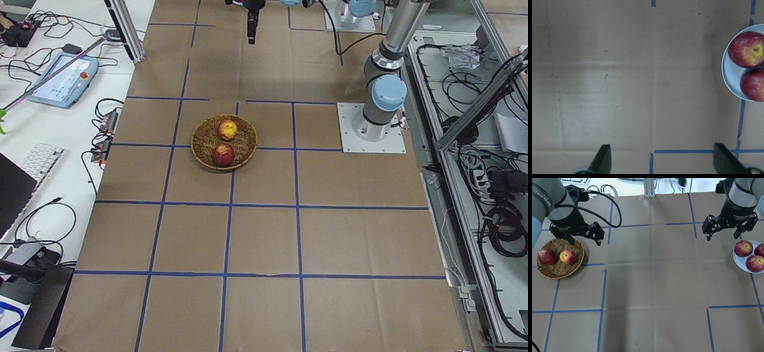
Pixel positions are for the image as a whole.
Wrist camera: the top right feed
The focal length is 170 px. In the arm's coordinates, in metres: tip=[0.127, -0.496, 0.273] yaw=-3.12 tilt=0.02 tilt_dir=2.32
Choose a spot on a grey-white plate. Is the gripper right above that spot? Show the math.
Grey-white plate: pixel (731, 77)
Where the gripper would land: (652, 97)
Gap right in the image ~ 0.194 m
Gap up in the image ~ 0.048 m
Image right, in the arm's axes = (cos(yaw), sin(yaw)) = (cos(-3.12), sin(-3.12)) = (-1.000, -0.022)
Image up, in the arm's axes = (-sin(yaw), cos(yaw)) = (0.022, -1.000)
Move = gap right * image right + gap up * image up = 0.194 * (-1.000, -0.022) + 0.048 * (0.022, -1.000) = (-0.193, -0.052) m
Goal = tip + move = (0.127, -0.496) + (-0.193, -0.052) = (-0.066, -0.548) m
Distance to move = sqrt((-0.193)**2 + (-0.052)**2) = 0.200 m
Lined up (within 0.02 m)? 0.200 >= 0.02, so no
